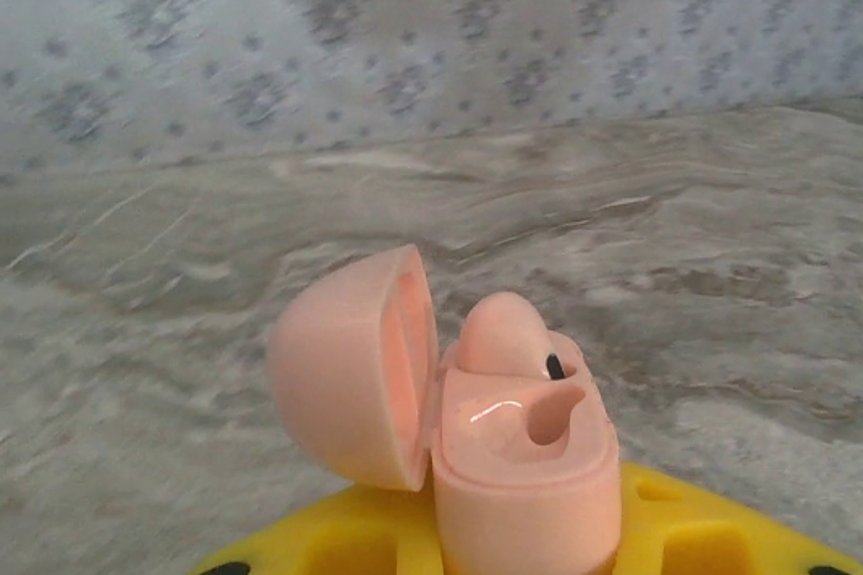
From the camera's view, is it untrue that the tiny pale earbud at (504, 337) is not to the left of the lid at (353, 345)? no
If the tiny pale earbud at (504, 337) slides left in the image, does the sideways gap between it and the lid at (353, 345) get smaller? yes
